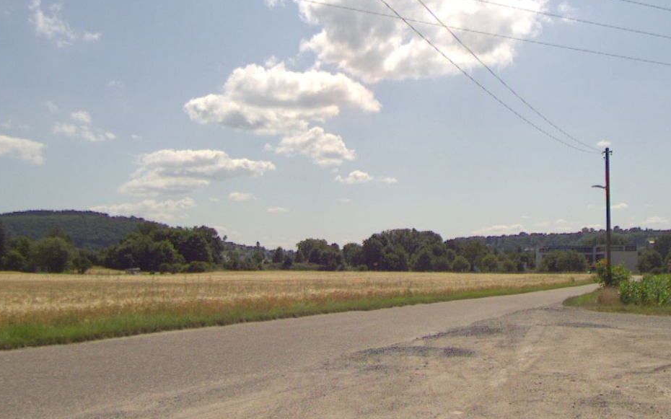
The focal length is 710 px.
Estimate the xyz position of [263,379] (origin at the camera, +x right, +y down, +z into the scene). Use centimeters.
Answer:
(-88, 202, 866)

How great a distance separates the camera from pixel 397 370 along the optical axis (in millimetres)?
9896

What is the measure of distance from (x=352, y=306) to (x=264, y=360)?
38.4ft

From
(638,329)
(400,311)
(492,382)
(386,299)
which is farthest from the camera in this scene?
(386,299)

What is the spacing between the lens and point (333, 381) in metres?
8.74

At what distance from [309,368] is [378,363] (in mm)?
1215

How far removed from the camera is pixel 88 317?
14.7 metres

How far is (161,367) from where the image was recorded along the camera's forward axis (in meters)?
9.34

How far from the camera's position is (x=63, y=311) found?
49.7 ft

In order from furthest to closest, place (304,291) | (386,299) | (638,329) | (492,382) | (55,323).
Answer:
(386,299), (304,291), (638,329), (55,323), (492,382)

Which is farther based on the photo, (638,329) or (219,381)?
(638,329)

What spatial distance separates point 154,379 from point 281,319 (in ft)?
27.0

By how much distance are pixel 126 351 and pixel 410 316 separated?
9.54m

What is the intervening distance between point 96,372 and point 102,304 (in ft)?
25.3

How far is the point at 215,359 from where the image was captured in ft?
33.7

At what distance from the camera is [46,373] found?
8.47m

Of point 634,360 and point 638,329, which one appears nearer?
point 634,360

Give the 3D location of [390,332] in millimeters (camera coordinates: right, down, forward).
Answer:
(1161, 2500, 14785)

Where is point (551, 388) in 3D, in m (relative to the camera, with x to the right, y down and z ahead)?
(2.64, 2.10, 8.52)

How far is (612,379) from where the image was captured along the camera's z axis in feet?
30.7

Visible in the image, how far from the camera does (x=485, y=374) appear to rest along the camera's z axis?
379 inches

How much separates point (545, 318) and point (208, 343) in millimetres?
10384

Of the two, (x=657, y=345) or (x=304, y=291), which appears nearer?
(x=657, y=345)
